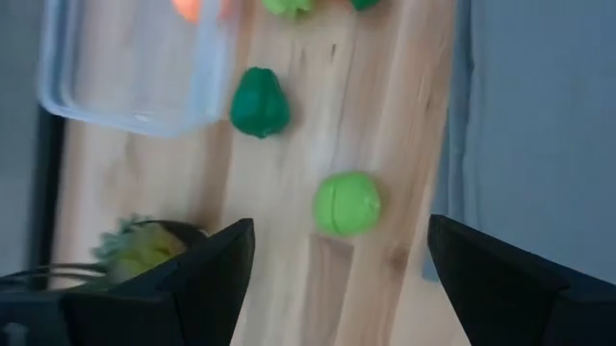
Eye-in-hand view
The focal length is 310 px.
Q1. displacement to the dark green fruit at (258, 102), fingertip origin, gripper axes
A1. Left by 5 cm, up by 3 cm and forward by 15 cm.

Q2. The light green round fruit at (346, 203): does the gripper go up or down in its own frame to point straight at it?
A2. Down.

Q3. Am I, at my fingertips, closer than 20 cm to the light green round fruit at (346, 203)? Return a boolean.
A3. True

